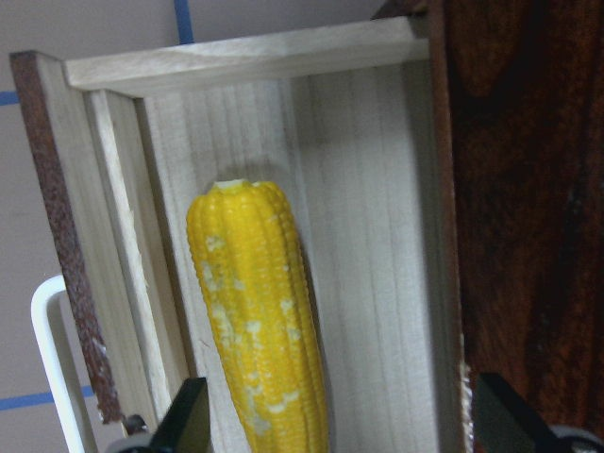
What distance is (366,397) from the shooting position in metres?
0.270

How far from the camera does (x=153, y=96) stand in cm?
22.7

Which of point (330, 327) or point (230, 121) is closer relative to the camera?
point (230, 121)

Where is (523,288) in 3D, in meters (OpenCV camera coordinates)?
(0.081, 0.022, 0.162)

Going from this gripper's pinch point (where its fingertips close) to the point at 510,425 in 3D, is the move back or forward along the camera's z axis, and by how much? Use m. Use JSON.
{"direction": "back", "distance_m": 0.040}

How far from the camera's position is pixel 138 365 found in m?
0.198

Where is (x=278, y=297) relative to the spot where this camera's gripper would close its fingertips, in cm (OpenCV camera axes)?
(-2.4, -2.5, 4.1)

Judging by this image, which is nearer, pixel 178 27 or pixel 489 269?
pixel 489 269

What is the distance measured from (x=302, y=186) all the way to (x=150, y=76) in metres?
0.099

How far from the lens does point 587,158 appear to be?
156mm

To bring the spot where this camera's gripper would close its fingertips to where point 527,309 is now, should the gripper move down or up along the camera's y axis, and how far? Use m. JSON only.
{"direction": "up", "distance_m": 0.027}

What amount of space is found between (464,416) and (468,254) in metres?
0.070

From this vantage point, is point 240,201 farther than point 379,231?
No

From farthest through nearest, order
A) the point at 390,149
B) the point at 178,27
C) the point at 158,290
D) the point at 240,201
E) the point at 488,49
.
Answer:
the point at 178,27, the point at 390,149, the point at 158,290, the point at 240,201, the point at 488,49

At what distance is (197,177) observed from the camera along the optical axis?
23.8cm

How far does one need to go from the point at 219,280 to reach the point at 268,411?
69 mm

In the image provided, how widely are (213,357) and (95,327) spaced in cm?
9.6

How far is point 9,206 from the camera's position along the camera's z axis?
33.4 centimetres

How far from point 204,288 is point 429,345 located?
0.142 meters

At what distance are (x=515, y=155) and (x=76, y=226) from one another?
161 mm

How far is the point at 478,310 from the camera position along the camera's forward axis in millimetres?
164

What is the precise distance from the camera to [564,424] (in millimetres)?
171

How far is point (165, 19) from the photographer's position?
32.7 centimetres

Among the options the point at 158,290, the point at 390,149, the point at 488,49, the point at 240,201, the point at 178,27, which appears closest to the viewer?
the point at 488,49

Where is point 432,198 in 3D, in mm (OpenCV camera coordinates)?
(73, -17, 249)

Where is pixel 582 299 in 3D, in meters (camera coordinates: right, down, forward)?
(0.105, 0.027, 0.164)

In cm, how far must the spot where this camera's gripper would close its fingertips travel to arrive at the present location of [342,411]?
12.5
